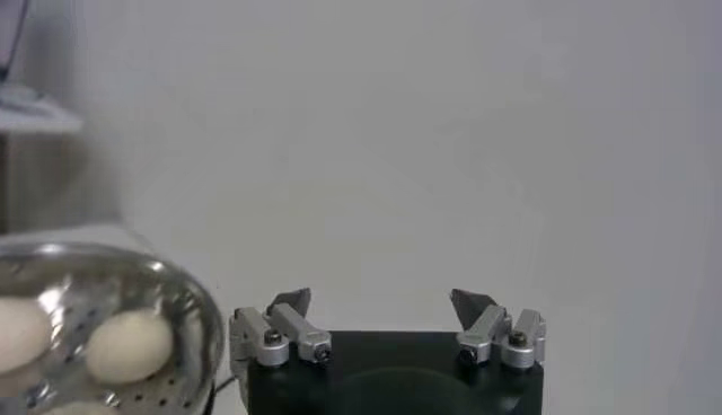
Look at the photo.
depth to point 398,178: 45.1 centimeters
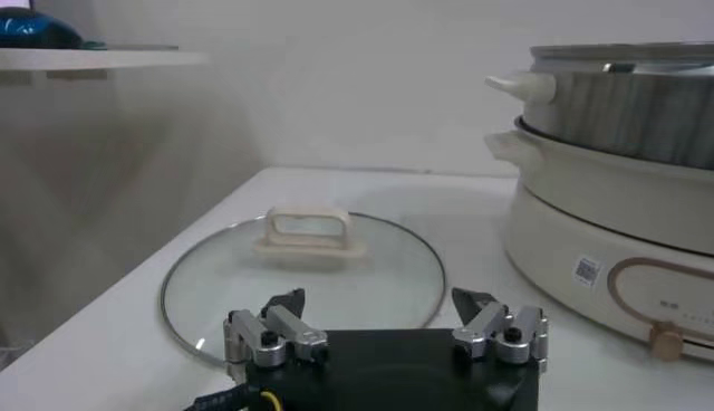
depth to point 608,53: 25.6 centimeters
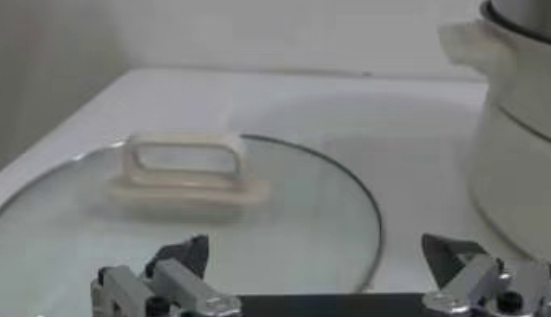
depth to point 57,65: 75.3 centimeters
